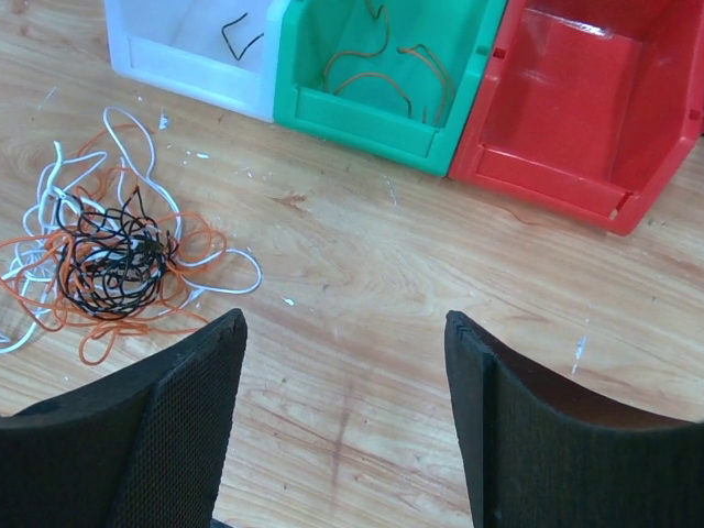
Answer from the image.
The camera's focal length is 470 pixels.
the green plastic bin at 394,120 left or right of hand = right
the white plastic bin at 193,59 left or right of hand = left
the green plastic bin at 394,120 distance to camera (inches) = 11.6
